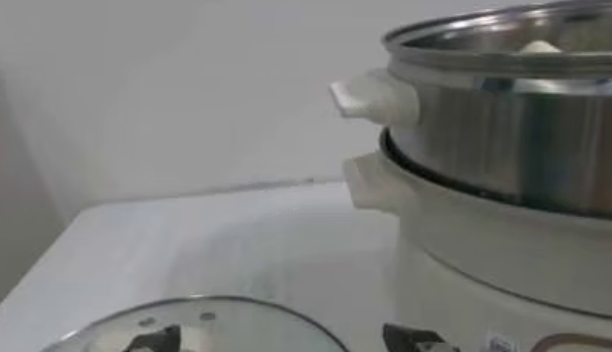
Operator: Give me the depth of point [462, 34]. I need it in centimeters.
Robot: Point [462, 34] appears at a camera distance of 44.6 cm.
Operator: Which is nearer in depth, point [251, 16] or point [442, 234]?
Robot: Out of point [251, 16] and point [442, 234], closest to the camera is point [442, 234].
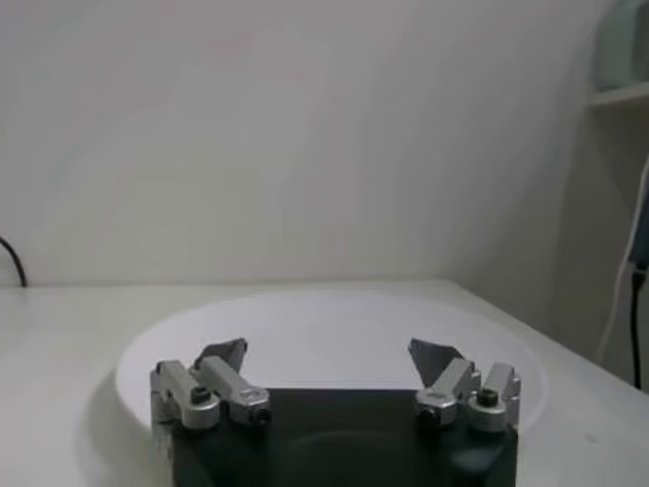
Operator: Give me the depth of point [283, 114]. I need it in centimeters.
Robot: Point [283, 114] appears at a camera distance of 63.7 cm.
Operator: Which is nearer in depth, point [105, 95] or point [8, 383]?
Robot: Out of point [105, 95] and point [8, 383], closest to the camera is point [8, 383].
